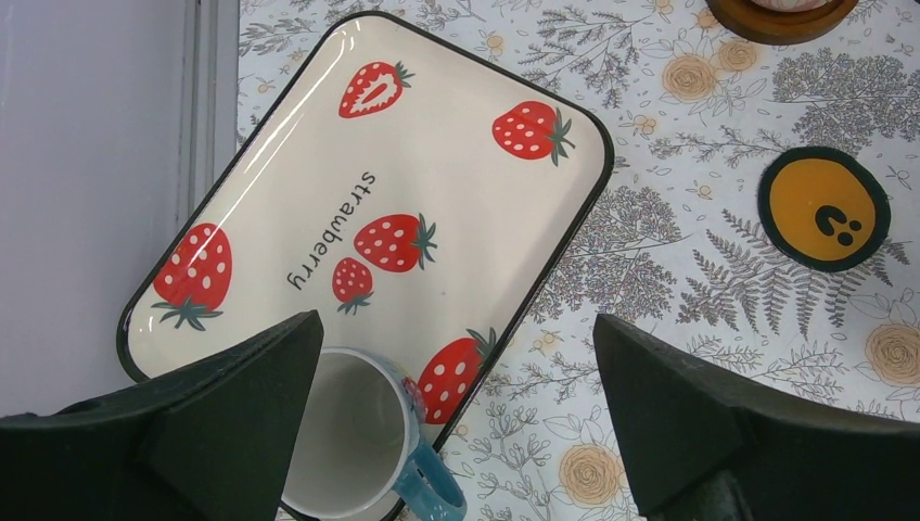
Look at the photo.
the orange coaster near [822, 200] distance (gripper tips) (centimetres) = 31.8
